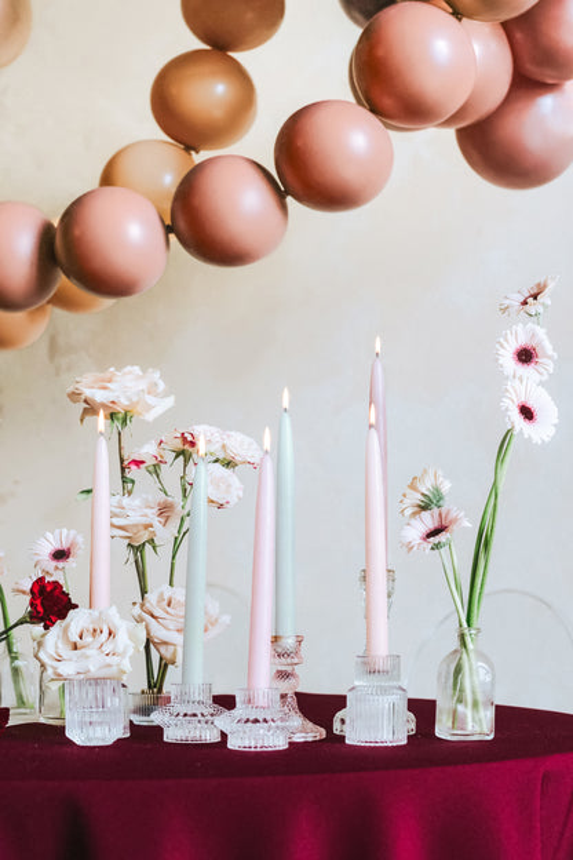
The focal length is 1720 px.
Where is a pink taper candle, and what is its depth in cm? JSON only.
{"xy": [263, 576], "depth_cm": 153.2}
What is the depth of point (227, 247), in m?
1.96
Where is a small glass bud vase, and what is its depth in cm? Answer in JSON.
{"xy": [466, 692], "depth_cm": 164.9}
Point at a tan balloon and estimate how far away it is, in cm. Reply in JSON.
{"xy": [229, 211], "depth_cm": 192.7}
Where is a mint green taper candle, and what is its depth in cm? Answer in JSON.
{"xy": [194, 574], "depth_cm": 158.6}
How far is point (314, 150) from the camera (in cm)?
190.0
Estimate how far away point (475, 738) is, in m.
1.64
